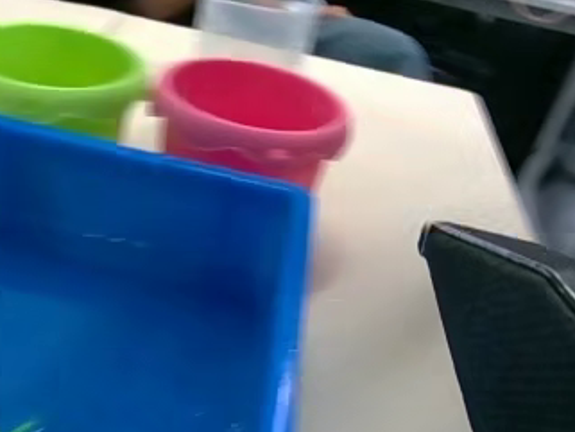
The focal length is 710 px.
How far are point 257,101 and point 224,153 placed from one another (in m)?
0.099

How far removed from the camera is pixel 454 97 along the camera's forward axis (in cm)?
78.1

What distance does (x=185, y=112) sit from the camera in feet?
1.184

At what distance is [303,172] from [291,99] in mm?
85

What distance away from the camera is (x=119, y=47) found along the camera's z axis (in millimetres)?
427

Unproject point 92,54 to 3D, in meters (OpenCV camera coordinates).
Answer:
(-0.126, -0.104, 0.441)

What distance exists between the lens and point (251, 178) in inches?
13.52

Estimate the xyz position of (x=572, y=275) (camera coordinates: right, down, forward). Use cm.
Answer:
(3.0, 0.6, 8.0)

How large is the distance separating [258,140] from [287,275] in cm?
10.2

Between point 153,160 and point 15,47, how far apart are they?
0.501 feet

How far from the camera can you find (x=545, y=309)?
78mm

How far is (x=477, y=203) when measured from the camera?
564 millimetres

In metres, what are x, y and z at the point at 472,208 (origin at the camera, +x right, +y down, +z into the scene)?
(0.135, -0.006, 0.555)

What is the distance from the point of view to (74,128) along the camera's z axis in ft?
1.202

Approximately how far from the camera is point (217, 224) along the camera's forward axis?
0.352 m

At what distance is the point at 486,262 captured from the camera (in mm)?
91
